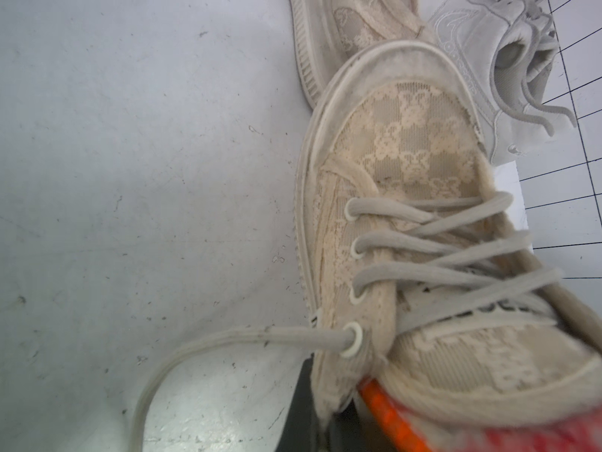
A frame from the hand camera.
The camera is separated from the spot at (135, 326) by 0.12 m.
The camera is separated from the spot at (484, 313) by 0.06 m.
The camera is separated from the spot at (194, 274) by 0.14 m.
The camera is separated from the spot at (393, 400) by 0.06 m.
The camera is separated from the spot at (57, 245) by 0.11 m.
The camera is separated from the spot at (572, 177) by 0.47 m.
